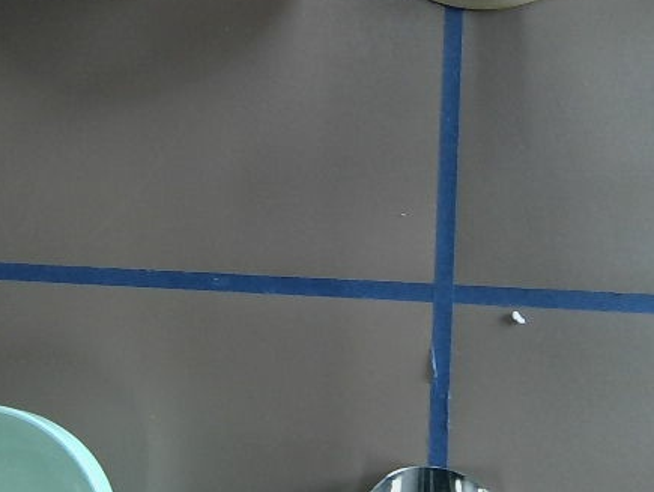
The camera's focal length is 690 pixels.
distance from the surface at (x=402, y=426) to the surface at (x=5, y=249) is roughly 24.3 cm
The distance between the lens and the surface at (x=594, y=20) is 37.8 cm.
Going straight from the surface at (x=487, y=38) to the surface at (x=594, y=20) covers 5.7 cm.
